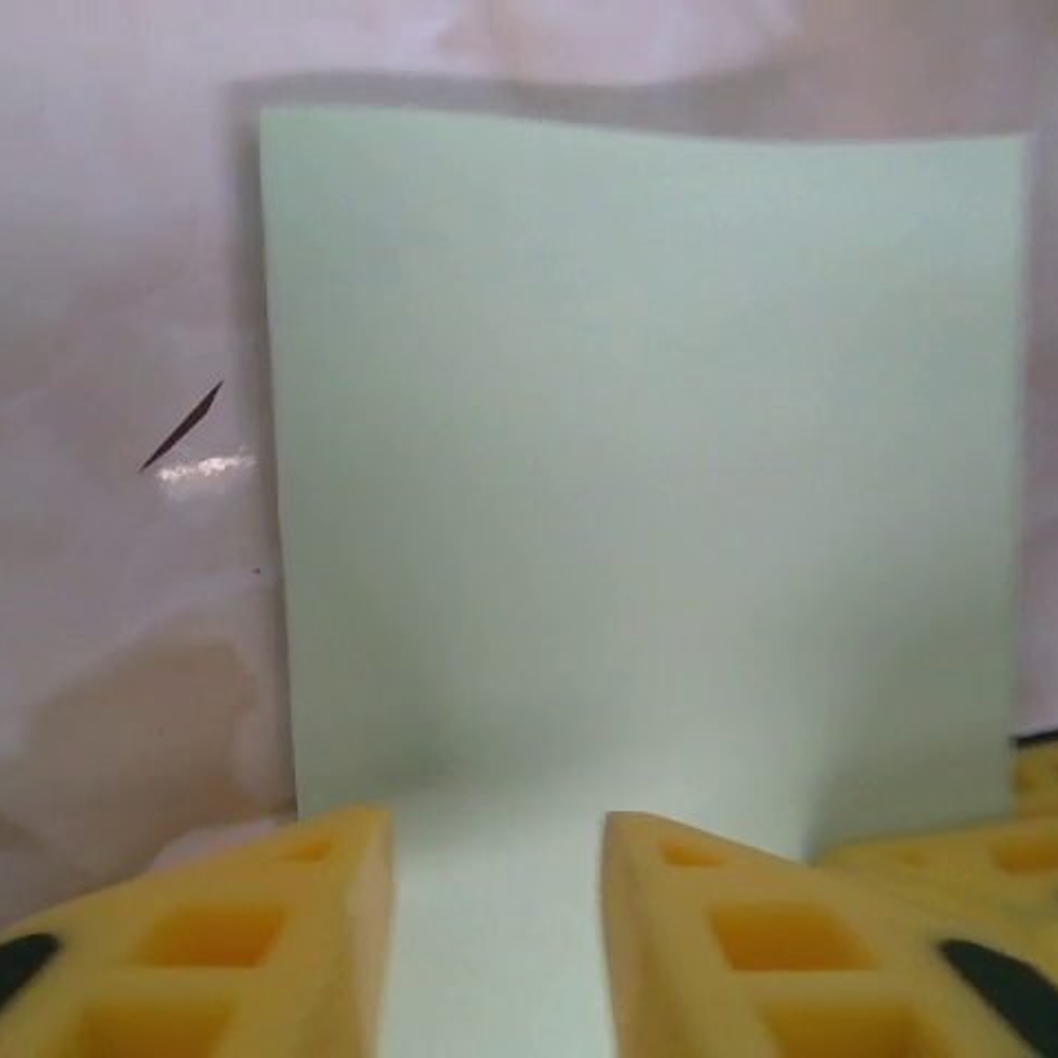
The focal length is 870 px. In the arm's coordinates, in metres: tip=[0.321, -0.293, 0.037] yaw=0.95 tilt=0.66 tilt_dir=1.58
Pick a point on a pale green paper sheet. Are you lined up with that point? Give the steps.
Pale green paper sheet: pixel (646, 413)
Going straight down, the gripper lands at: (405, 784)
Offset right in the image ≈ 0.038 m
Offset up in the image ≈ 0.050 m
Image right, in the arm's axes = (cos(yaw), sin(yaw)) = (cos(0.95), sin(0.95)) = (0.582, 0.813)
Image up, in the arm's axes = (-sin(yaw), cos(yaw)) = (-0.813, 0.582)
Move = offset right · image right + offset up · image up = 0.038 · (0.582, 0.813) + 0.050 · (-0.813, 0.582) = (-0.019, 0.060) m
New position = tip + move = (0.321, -0.293) + (-0.019, 0.060) = (0.302, -0.233) m
Length of the move = √((-0.019)² + 0.060²) = 0.063 m
Lined up (within 0.02 m)? 0.063 ≥ 0.02, so no
